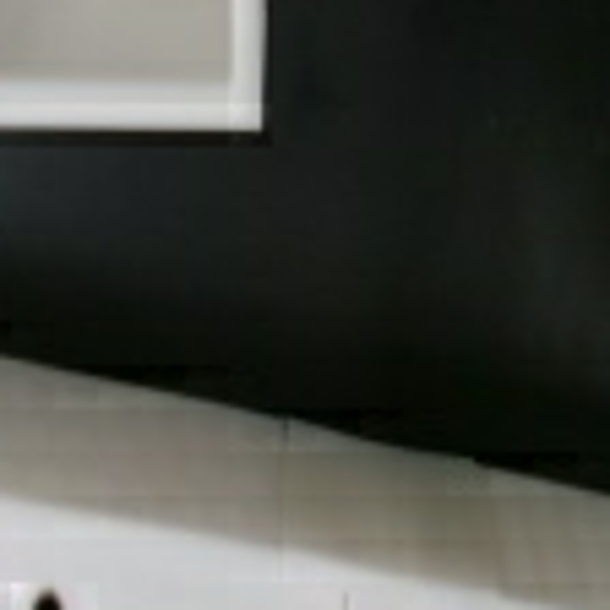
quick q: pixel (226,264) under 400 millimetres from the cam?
Yes.
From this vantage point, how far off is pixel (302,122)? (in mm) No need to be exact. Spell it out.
Two hundred one millimetres.
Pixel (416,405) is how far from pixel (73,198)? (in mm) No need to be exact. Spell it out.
Ninety millimetres.
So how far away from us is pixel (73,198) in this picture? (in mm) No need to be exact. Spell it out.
Two hundred five millimetres.
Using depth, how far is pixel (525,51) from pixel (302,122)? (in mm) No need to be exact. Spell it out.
Fifty-three millimetres.
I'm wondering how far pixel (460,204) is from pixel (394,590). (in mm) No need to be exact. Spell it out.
Fifty-four millimetres.
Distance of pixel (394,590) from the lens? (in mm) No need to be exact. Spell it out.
Two hundred two millimetres.
